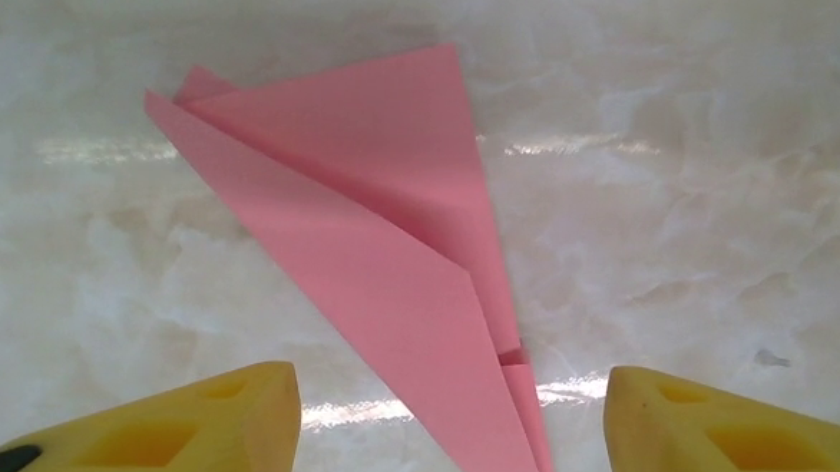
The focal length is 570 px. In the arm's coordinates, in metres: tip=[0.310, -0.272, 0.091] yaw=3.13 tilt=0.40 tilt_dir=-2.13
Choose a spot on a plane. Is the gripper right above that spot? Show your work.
Plane: pixel (386, 267)
Spot straight below the gripper: (398, 271)
Gap right in the image ≈ -0.004 m
Gap up in the image ≈ 0.002 m
Image right, in the arm's axes = (cos(yaw), sin(yaw)) = (cos(3.13), sin(3.13)) = (-1.000, 0.012)
Image up, in the arm's axes = (-sin(yaw), cos(yaw)) = (-0.012, -1.000)
Move = gap right × image right + gap up × image up = -0.004 × (-1.000, 0.012) + 0.002 × (-0.012, -1.000) = (0.004, -0.002) m
New position = tip + move = (0.310, -0.272) + (0.004, -0.002) = (0.314, -0.274) m
Length of the move = √(0.004² + (-0.002)²) = 0.004 m
Lined up (within 0.02 m)? 0.004 < 0.02, so yes
